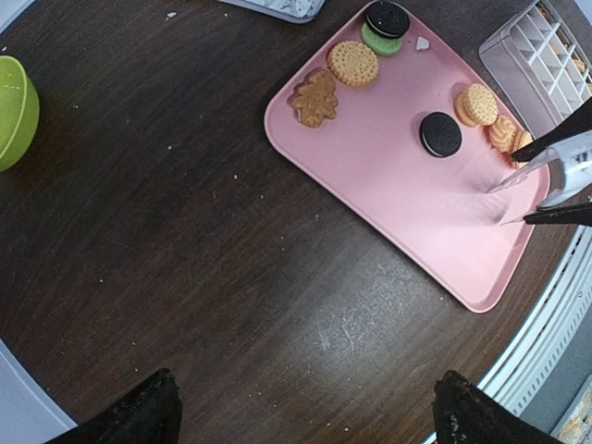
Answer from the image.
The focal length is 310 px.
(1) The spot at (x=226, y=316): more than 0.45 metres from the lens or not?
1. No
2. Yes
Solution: 1
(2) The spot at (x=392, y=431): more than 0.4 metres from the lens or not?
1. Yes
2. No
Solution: 2
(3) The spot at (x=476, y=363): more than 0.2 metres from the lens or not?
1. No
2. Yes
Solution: 2
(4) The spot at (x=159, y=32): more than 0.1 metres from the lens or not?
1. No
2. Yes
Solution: 2
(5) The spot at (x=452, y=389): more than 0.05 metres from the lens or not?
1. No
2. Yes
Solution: 2
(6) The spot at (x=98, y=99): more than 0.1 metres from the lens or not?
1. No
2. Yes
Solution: 2
